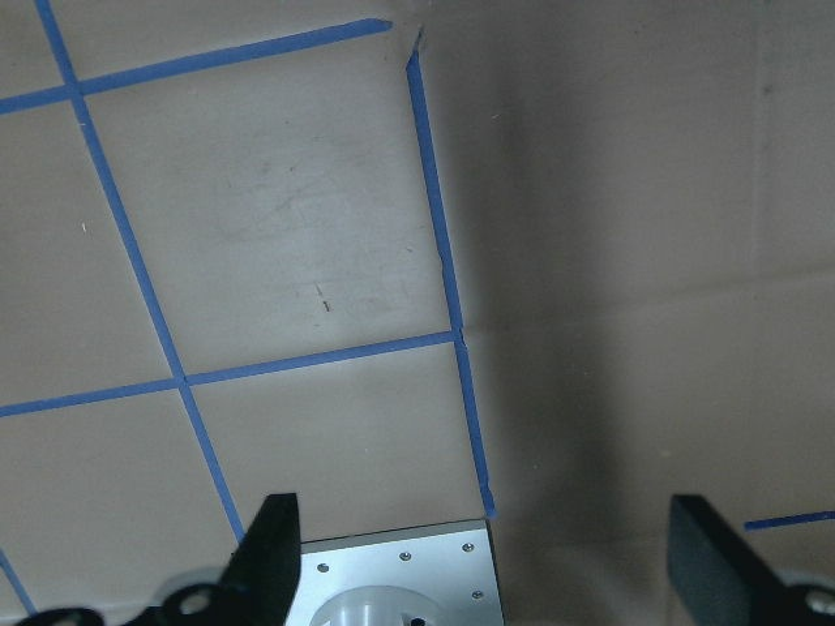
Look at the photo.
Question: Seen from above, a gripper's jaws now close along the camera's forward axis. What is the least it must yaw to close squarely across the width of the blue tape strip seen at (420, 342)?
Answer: approx. 11 degrees

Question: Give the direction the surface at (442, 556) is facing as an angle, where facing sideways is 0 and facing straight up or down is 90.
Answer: approx. 89 degrees

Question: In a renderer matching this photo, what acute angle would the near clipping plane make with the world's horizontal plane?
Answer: approx. 23 degrees

